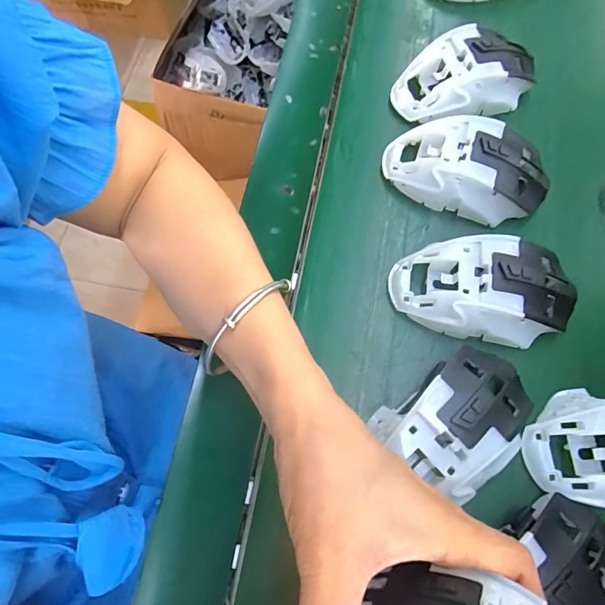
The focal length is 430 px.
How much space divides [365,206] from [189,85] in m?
0.626

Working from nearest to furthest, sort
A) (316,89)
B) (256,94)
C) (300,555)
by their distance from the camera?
(300,555) < (316,89) < (256,94)

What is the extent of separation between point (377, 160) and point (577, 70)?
10.07 inches

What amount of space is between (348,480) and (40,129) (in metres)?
0.191

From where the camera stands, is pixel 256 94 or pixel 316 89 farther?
pixel 256 94

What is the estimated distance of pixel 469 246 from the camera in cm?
27.3

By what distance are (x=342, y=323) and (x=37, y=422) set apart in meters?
0.181

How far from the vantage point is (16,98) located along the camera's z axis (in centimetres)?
16.9

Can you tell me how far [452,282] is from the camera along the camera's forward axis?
0.274 metres

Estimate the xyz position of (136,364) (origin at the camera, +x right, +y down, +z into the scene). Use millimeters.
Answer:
(-158, 59, 402)

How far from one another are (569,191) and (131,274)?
932mm

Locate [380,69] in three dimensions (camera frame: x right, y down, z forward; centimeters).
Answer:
(6.8, -20.3, 37.1)

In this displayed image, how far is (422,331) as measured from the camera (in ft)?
0.953

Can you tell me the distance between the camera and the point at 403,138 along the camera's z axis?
0.321m

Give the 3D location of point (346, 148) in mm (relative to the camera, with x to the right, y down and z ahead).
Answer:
(36, -126, 347)

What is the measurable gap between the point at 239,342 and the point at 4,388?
0.104 m

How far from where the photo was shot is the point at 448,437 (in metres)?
0.233

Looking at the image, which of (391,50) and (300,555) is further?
(391,50)

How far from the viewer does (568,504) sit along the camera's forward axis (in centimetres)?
23.9

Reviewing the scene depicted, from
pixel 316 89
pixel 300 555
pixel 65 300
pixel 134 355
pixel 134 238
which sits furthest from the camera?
pixel 134 355

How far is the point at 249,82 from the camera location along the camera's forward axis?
33.35 inches

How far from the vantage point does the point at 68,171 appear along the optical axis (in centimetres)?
22.3

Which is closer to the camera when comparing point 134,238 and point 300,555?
point 300,555
